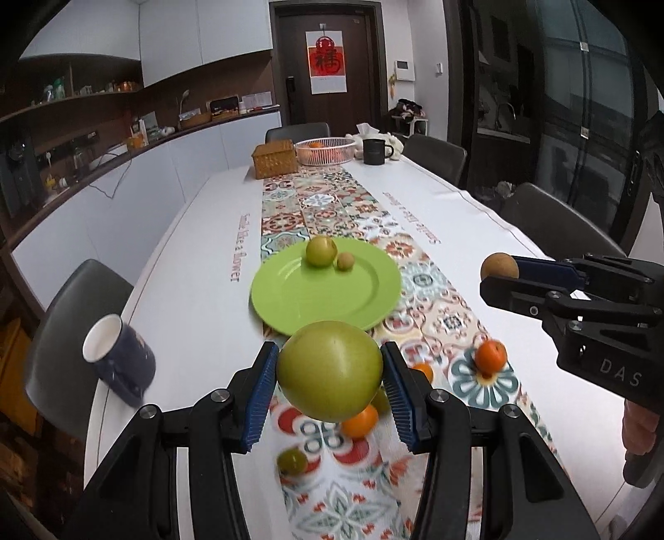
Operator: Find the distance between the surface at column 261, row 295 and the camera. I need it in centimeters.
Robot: 35.2
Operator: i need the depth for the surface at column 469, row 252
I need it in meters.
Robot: 0.424
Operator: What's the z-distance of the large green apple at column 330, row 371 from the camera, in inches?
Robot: 3.5
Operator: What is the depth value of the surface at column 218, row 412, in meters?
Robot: 0.066
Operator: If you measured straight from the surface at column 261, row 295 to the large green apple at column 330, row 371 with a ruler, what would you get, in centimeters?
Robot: 28.0
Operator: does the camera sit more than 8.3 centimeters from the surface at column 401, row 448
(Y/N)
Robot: Y.
